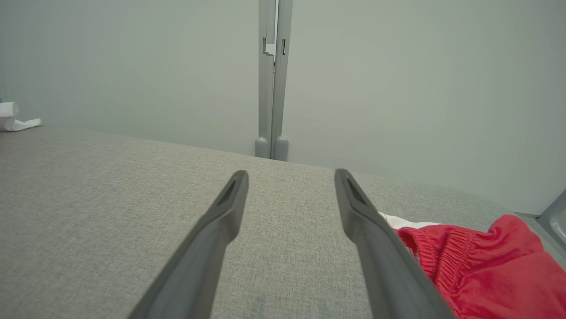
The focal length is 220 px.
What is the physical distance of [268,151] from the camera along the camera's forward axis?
0.65 meters

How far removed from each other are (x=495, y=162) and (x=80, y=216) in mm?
899

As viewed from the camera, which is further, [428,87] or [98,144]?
[428,87]

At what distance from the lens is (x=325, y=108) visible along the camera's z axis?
0.58 m

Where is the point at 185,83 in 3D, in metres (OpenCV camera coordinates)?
(-0.257, -0.202, 0.570)

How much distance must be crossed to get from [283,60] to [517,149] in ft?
2.23

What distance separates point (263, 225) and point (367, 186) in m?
0.17

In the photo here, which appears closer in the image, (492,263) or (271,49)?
(492,263)

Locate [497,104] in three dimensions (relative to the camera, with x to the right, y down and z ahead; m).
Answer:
(0.531, -0.136, 0.513)

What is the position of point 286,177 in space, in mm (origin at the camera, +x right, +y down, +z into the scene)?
(6, 25, 301)

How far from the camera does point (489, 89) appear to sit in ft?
1.64

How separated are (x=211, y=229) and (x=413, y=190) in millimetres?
321

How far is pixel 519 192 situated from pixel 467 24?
55.9cm

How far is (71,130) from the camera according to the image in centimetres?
36.9

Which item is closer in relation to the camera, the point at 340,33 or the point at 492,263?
the point at 492,263

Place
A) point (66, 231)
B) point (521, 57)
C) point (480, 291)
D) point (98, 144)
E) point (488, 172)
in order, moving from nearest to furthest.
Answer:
point (480, 291) → point (66, 231) → point (98, 144) → point (521, 57) → point (488, 172)

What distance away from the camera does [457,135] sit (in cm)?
57.0

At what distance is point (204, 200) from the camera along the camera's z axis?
0.787 feet

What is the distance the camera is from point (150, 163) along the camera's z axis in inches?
11.49

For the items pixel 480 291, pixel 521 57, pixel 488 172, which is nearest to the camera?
pixel 480 291

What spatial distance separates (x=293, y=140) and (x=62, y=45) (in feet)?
2.26

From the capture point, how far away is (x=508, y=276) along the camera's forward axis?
0.15m

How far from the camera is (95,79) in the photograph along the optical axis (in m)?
0.60
